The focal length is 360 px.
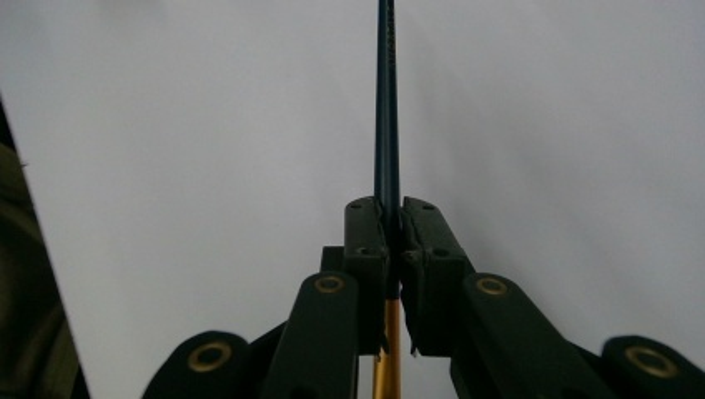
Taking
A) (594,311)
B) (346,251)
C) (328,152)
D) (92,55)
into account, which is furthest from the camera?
(92,55)

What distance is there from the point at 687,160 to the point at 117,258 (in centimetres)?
27.3

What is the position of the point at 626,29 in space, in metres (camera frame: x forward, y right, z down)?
(0.176, 0.134, -0.084)

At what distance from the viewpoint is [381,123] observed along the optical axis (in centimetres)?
10.1

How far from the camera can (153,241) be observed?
18.5 centimetres

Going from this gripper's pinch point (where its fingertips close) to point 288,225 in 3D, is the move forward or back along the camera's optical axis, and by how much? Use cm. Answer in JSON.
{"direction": "forward", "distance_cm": 6.3}

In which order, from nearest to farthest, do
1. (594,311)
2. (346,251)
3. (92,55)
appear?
(346,251) < (594,311) < (92,55)

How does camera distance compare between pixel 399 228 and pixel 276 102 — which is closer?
pixel 399 228

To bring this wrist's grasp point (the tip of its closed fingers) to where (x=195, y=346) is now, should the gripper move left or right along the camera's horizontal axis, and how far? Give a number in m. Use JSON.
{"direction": "left", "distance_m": 0.034}

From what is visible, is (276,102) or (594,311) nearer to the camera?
(594,311)

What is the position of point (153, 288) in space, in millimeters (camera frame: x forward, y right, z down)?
(178, -98, 44)

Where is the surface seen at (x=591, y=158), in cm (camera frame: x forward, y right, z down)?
(16.2, 10.8, -1.9)

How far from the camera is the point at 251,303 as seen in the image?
169 millimetres

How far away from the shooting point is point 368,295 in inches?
2.94

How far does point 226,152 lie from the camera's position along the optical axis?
7.53 inches

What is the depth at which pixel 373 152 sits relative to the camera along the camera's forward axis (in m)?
0.178

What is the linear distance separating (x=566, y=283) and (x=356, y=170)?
10.4cm

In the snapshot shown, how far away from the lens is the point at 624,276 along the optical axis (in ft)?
0.487

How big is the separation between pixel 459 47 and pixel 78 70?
0.228m

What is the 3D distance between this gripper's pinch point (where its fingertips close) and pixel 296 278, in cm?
7.2

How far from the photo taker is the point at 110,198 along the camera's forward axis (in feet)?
0.641

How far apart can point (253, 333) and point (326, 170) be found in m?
0.084

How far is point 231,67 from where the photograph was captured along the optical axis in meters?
0.205

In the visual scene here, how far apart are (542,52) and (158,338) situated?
0.234 meters

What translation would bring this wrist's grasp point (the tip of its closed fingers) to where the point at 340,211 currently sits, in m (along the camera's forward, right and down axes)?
(0.061, -0.015, -0.001)

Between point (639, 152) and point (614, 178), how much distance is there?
0.017 meters

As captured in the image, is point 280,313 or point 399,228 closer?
point 399,228
